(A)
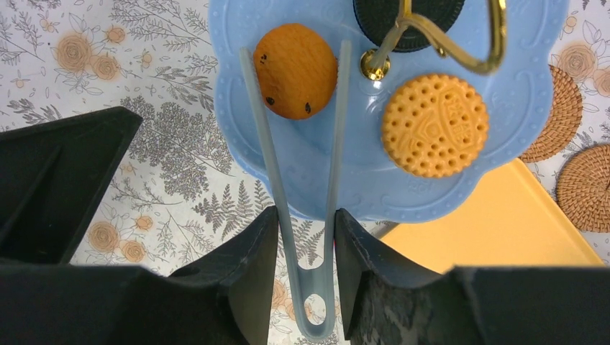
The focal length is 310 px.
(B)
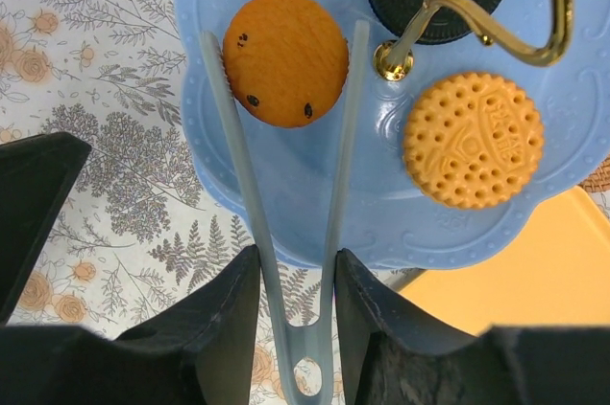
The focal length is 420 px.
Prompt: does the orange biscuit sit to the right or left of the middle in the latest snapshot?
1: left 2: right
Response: 2

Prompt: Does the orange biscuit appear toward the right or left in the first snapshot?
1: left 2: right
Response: 2

